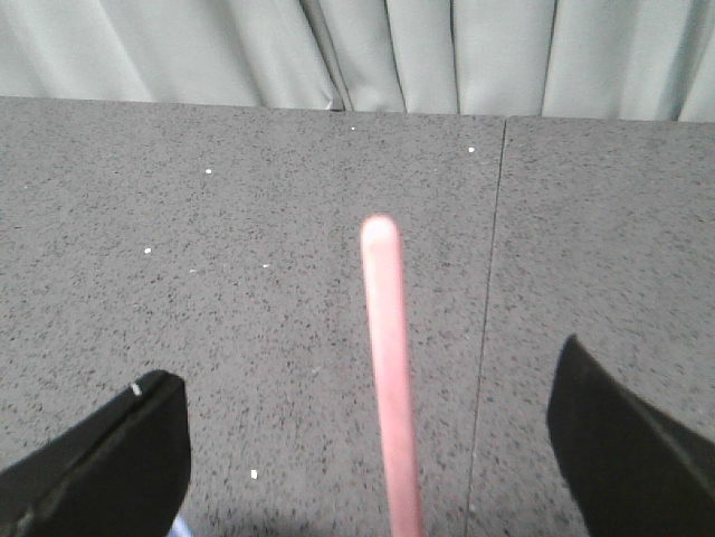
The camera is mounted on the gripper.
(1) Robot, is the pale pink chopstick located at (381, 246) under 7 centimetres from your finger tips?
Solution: yes
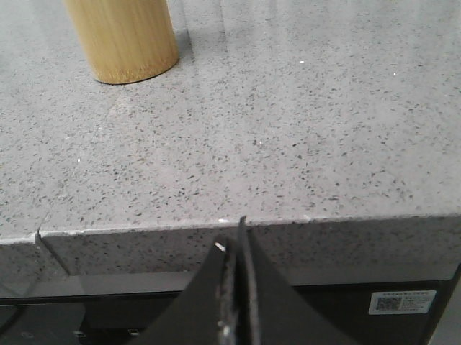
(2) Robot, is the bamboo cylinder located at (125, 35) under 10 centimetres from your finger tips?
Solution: no
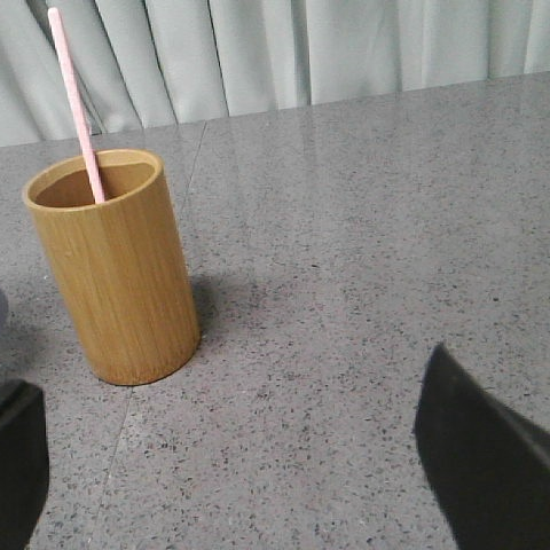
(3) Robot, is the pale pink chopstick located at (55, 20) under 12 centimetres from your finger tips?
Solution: no
